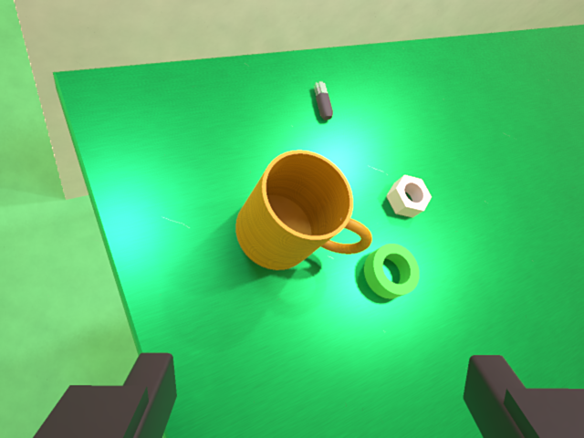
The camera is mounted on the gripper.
Operator: Pick the farther one: the plug seen at 323,101 or the spot at 351,328.
Robot: the plug seen at 323,101
Operator: Tell me if the nut seen at 414,192 is farther away than the spot at 580,5. (Y/N)
Robot: N
Operator: depth of the spot at 72,294
No need to be exact.
Robot: 105 cm
